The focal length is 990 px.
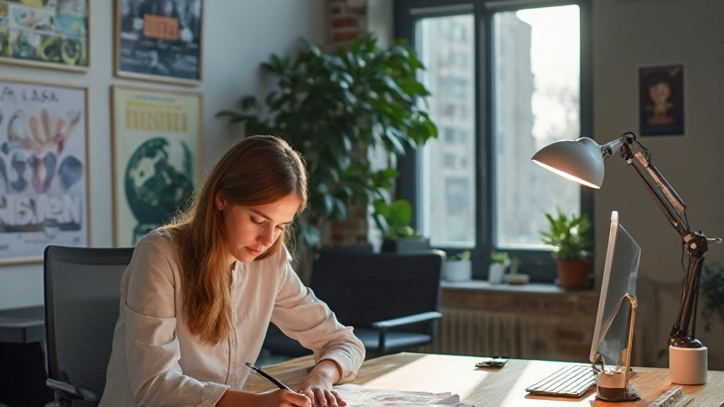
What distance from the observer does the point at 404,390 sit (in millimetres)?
2131

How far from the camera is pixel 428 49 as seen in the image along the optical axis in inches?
218

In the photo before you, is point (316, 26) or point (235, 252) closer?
point (235, 252)

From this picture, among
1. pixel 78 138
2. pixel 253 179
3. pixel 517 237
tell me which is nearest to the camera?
pixel 253 179

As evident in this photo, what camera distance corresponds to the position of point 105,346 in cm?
245

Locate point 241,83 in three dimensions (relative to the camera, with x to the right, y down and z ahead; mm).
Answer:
(-605, -598, 4960)

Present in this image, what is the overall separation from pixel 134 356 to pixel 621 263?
1013 millimetres

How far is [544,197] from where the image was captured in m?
5.16

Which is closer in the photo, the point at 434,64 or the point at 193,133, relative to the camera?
the point at 193,133

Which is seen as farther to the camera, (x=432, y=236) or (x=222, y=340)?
(x=432, y=236)

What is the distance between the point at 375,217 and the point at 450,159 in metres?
0.66

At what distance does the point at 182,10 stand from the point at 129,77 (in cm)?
47

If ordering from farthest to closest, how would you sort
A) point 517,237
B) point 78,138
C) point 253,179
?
point 517,237
point 78,138
point 253,179

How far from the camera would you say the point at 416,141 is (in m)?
4.92

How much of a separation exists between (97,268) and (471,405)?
3.45 feet

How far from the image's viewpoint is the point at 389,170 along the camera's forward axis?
4950 millimetres

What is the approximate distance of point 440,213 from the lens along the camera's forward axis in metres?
5.51

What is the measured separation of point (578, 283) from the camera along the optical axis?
476 centimetres

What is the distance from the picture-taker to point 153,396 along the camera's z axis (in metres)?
1.85

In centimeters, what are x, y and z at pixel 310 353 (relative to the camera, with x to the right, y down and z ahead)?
(-21, 60, 400)

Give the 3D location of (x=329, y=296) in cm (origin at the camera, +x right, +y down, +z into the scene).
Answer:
(-14, 41, 437)

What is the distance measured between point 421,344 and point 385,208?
1.08 meters

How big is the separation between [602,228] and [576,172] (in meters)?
2.74
